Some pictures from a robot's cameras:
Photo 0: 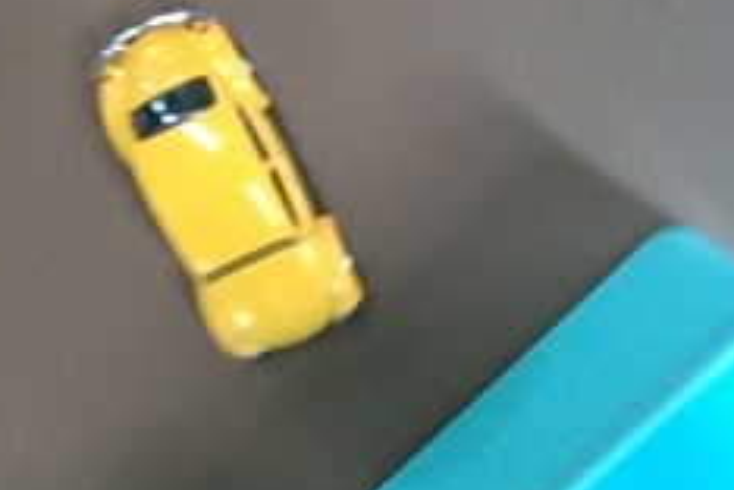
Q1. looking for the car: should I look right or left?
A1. left

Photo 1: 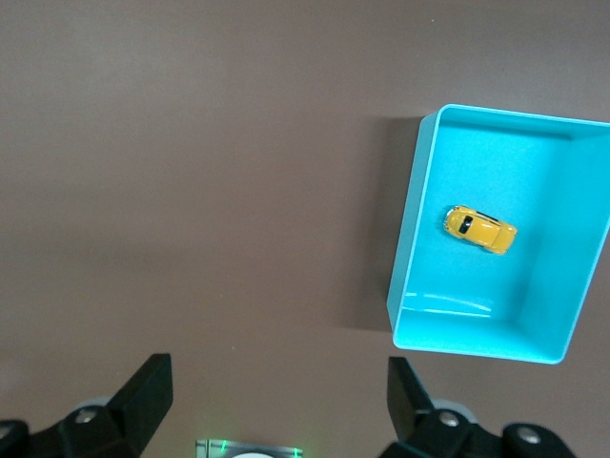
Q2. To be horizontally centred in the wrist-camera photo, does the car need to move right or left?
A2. left

